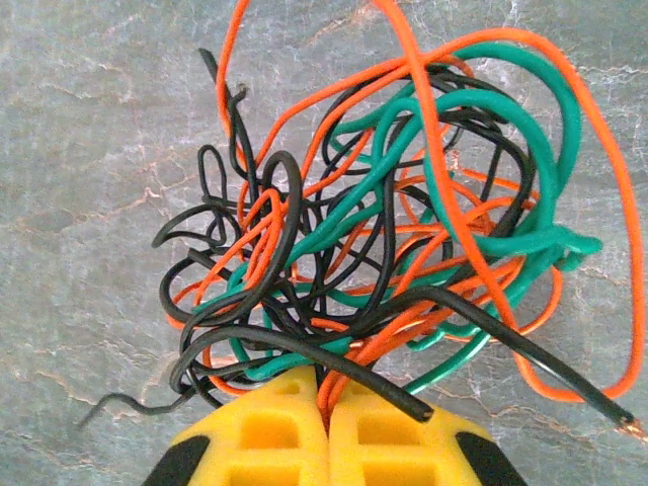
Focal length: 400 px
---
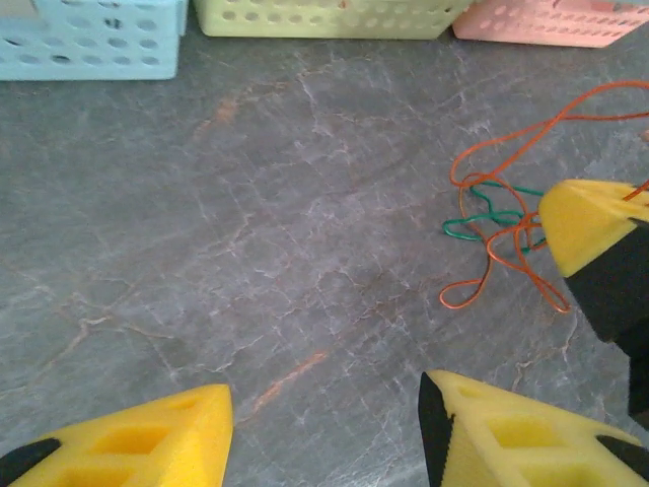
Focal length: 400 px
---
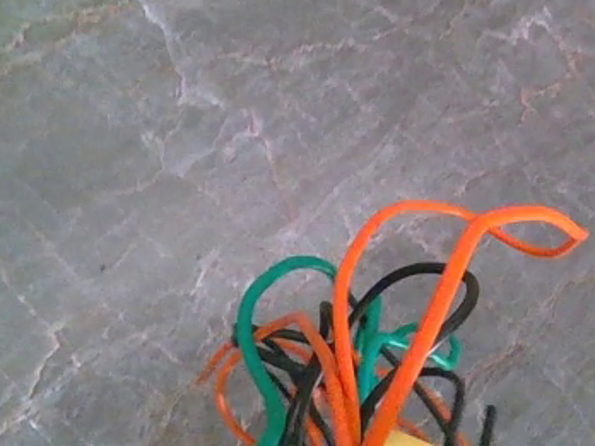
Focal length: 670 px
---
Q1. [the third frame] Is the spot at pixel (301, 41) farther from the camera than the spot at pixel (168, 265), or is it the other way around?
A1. spot at pixel (301, 41)

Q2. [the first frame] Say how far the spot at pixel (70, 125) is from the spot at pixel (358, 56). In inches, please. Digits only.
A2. 8.1

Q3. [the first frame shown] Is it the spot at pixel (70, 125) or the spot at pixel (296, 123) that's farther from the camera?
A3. spot at pixel (70, 125)

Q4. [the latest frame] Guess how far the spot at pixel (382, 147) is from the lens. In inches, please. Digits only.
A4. 9.2

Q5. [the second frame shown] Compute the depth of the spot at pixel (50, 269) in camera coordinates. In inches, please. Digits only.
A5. 8.2

